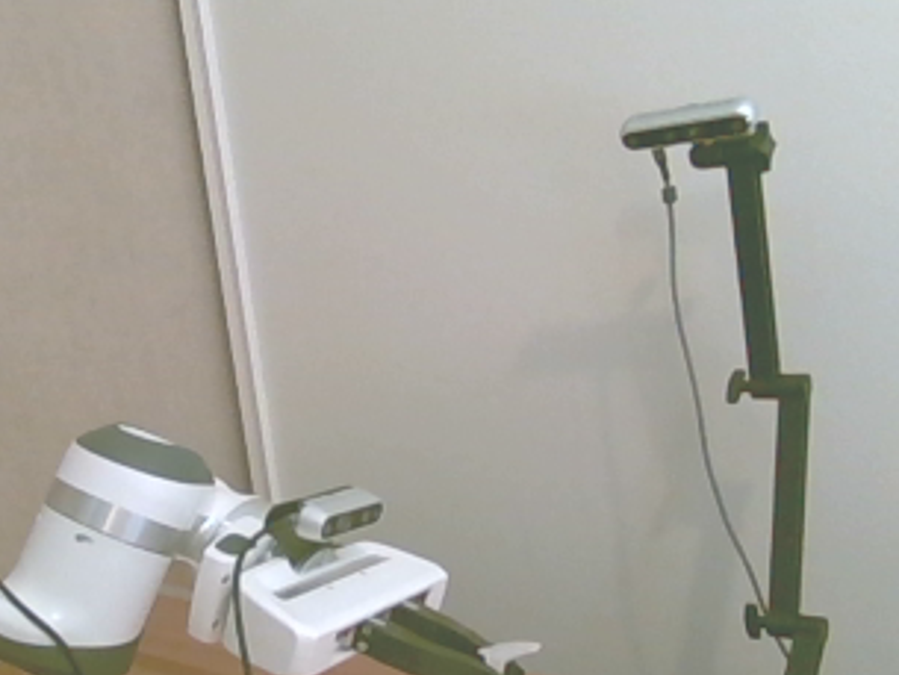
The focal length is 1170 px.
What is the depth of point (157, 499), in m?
0.76
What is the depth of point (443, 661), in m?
0.75
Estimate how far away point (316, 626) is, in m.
0.72
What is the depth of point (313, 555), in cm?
80.9
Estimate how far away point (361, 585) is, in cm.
80.4
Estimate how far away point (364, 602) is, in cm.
77.6
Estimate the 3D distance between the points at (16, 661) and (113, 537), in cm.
9.8
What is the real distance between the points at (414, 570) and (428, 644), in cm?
10.8
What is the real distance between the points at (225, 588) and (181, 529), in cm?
5.5
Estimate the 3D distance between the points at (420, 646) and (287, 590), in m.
0.09
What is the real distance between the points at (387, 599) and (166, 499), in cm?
16.4
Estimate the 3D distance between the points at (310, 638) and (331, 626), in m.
0.02
